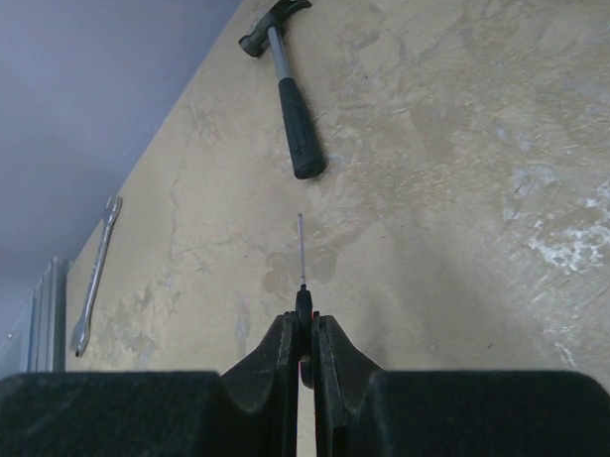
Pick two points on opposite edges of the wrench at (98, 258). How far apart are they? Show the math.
Actual size: about 17.4 cm
Opposite edges: (75, 356), (114, 195)
Size in pixels = sqrt((114 - 75)^2 + (356 - 195)^2) = 166 px
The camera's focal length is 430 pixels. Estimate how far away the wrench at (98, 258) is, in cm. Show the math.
Distance = focal length * actual size / size in pixels = 430 * 17.4 / 166 = 45.1 cm
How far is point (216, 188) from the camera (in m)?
0.334
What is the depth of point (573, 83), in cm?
16.4
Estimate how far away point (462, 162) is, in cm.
18.8
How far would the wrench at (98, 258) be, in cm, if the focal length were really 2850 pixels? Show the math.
Distance = focal length * actual size / size in pixels = 2850 * 17.4 / 166 = 298.7 cm
